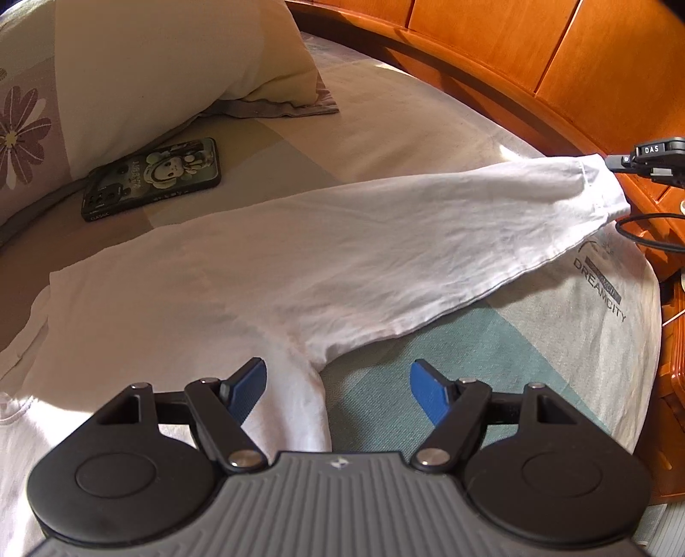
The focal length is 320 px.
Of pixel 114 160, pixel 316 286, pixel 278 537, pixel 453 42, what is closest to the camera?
pixel 278 537

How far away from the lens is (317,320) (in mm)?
230

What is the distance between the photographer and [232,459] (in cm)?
5.7

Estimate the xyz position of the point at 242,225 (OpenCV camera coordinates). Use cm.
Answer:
(-8.5, -5.6, 26.8)

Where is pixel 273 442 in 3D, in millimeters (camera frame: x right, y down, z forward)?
(-43, 100, 189)

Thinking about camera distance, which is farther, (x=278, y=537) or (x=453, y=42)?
(x=453, y=42)

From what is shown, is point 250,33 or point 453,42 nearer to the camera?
point 250,33

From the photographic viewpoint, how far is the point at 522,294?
0.26 metres

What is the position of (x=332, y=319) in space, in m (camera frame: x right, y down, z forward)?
(-0.005, 0.022, 0.231)

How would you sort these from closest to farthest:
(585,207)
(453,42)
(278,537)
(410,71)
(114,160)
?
(278,537) < (114,160) < (585,207) < (453,42) < (410,71)

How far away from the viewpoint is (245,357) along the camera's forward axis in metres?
0.21

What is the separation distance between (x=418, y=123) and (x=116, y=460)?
45.0cm

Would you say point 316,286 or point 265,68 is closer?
point 316,286

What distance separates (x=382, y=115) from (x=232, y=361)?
353 millimetres

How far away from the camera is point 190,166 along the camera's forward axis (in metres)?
0.29

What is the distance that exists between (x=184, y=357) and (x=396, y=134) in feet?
1.11

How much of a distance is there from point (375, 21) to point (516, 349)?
23.66 inches

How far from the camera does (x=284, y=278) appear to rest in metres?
0.24

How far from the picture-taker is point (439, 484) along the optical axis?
0.05 meters

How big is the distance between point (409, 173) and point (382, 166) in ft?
0.10

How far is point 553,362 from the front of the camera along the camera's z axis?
23.5 centimetres

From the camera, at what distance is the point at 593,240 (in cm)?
31.4

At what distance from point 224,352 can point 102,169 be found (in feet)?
0.89
